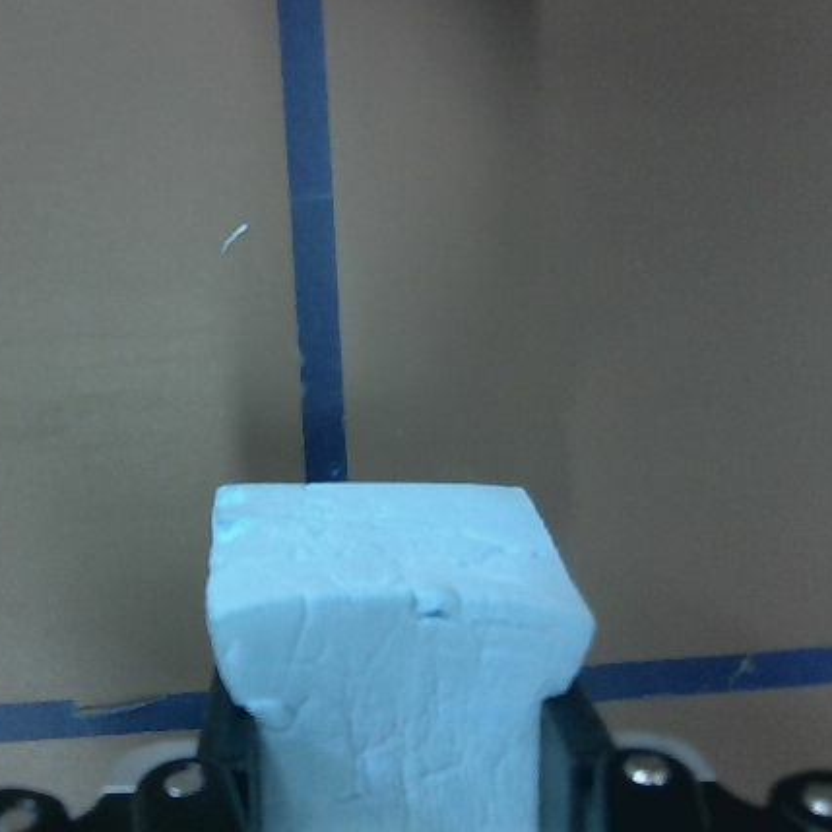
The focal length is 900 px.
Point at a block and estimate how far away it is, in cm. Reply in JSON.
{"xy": [396, 623], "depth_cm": 13.1}
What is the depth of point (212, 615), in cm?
13.2
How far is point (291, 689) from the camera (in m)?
0.132
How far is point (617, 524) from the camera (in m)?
0.214
